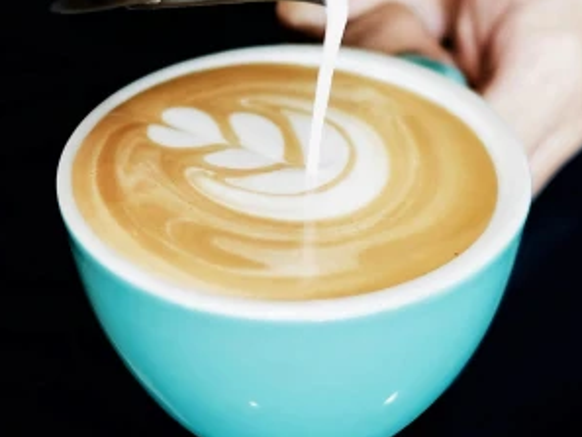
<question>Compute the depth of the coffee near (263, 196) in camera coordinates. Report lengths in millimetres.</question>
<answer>395 mm</answer>
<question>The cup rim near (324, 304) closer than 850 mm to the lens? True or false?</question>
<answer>true</answer>
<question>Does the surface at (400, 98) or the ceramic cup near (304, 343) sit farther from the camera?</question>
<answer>the surface at (400, 98)</answer>
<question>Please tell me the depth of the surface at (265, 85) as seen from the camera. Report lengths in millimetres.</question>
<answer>440 mm</answer>
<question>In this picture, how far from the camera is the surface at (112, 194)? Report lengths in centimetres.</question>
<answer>38.9 cm</answer>
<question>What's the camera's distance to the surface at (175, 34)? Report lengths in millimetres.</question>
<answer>582 mm</answer>
